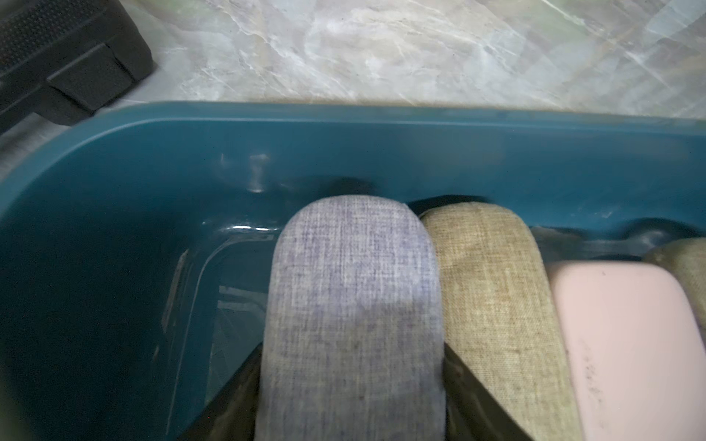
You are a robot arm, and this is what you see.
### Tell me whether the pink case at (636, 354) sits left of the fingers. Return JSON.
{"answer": false}

